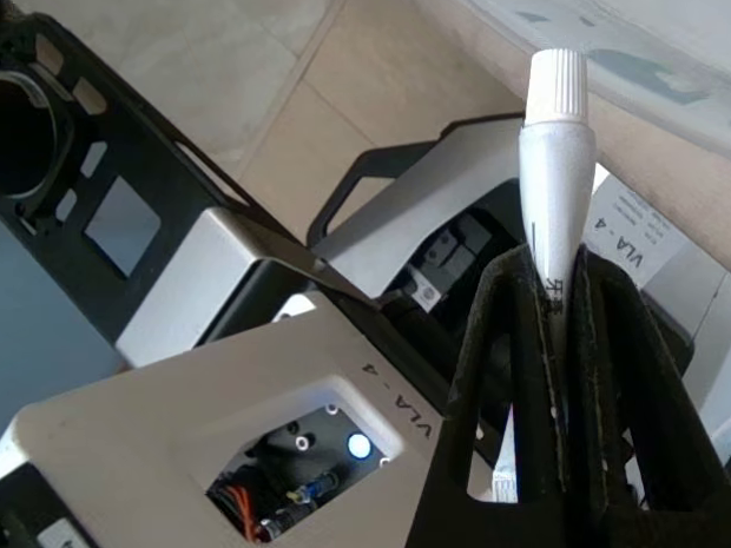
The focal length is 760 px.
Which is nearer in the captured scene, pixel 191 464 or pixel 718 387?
pixel 191 464

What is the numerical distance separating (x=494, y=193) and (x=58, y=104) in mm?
430

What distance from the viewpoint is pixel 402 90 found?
1167mm

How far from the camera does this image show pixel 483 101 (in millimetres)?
1101

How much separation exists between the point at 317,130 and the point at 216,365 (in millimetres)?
913

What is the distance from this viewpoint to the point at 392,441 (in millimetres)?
444

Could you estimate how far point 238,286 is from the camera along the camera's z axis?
1.735ft

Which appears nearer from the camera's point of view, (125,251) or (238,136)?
(125,251)

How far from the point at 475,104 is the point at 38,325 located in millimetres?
728

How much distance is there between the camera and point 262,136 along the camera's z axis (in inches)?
52.68

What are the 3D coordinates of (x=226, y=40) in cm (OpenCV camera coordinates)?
(-22.8, -39.4, 134.9)

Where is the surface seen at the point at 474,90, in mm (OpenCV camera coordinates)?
(160, -268, 1106)

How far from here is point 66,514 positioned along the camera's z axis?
28.5cm

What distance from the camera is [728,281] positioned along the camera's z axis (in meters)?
0.698

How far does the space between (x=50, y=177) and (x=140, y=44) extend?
954mm

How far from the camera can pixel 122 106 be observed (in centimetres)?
57.6
